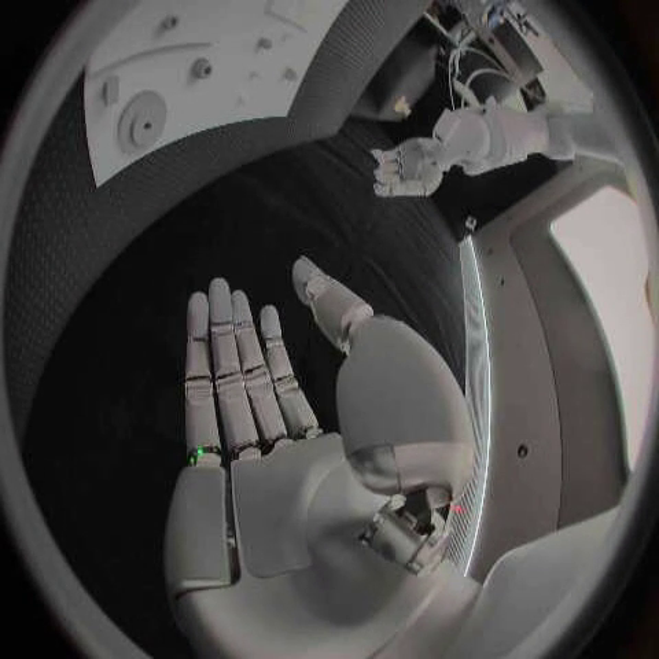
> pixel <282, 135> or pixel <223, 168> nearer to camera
pixel <223, 168>
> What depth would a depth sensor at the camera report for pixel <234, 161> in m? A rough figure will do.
0.30 m
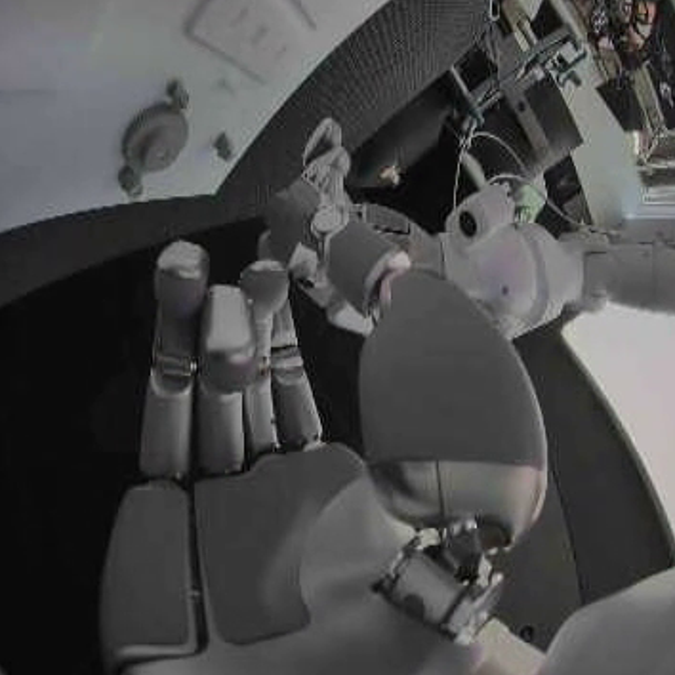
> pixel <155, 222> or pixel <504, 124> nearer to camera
pixel <155, 222>
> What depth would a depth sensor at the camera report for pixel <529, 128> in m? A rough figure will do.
0.78 m
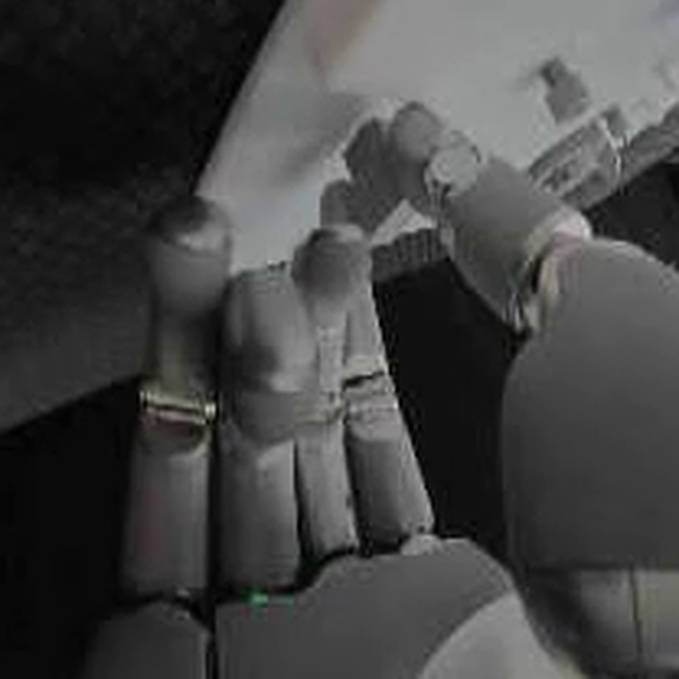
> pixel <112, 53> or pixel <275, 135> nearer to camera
pixel <112, 53>
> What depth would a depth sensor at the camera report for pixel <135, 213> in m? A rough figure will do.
0.13 m
